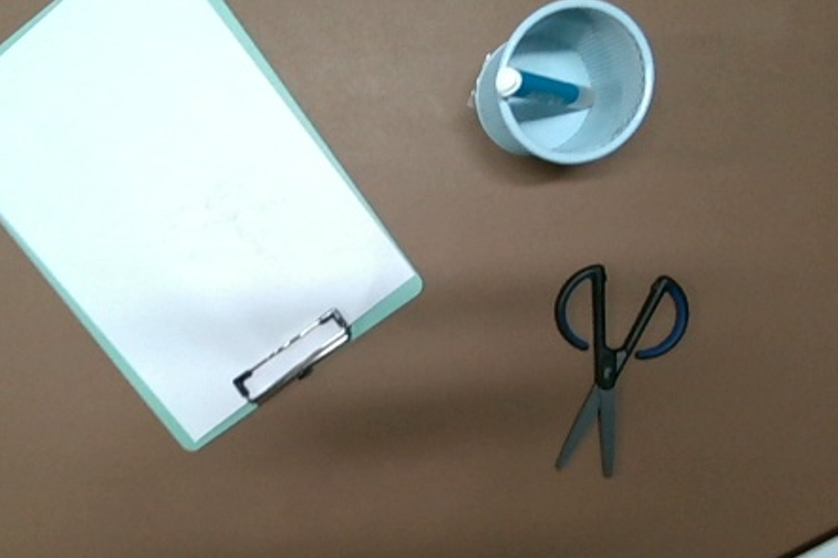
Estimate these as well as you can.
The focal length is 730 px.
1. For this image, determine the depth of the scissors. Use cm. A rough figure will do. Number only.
54
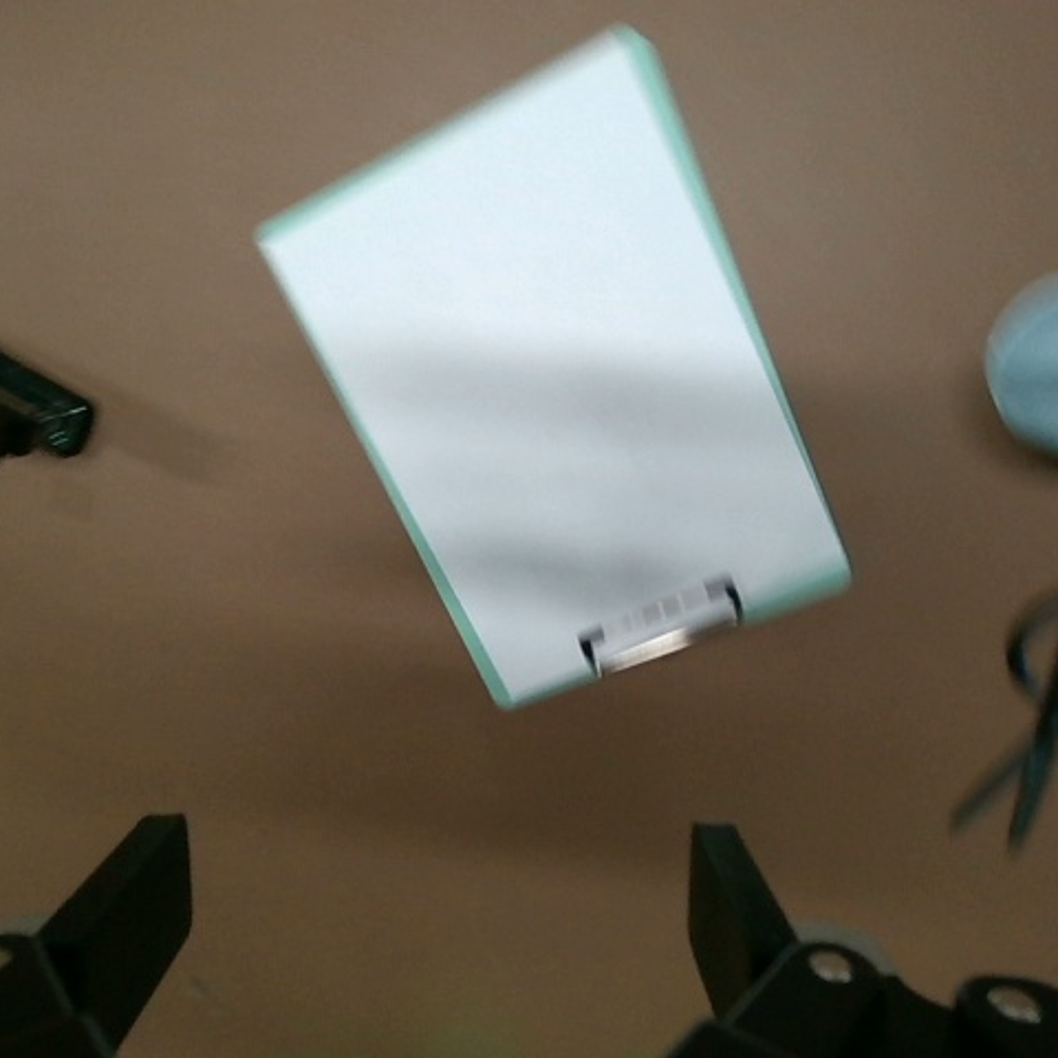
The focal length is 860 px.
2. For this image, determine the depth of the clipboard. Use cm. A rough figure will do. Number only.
45
